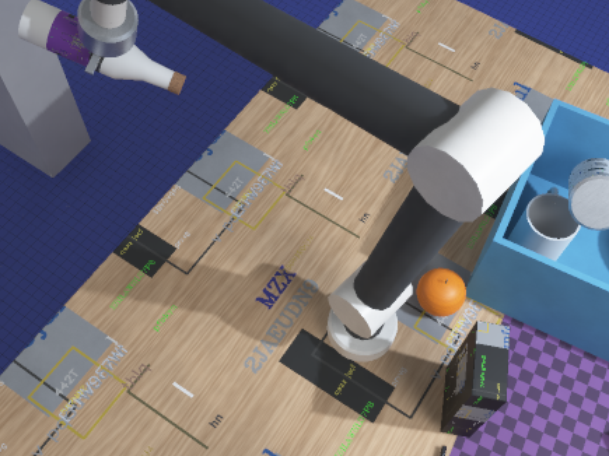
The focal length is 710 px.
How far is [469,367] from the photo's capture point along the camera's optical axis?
82.3 centimetres

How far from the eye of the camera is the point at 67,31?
0.991 m

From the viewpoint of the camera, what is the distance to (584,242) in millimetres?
1085

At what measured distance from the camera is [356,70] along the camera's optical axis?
0.596 m

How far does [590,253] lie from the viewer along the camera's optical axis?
1075mm

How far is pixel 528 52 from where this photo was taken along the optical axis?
1.277 meters

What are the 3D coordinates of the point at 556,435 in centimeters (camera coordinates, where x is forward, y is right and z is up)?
(94.3, 33.7, -27.8)

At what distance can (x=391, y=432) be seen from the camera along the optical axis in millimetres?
939

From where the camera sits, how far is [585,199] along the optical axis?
2.977 feet

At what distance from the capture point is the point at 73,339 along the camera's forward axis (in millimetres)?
990
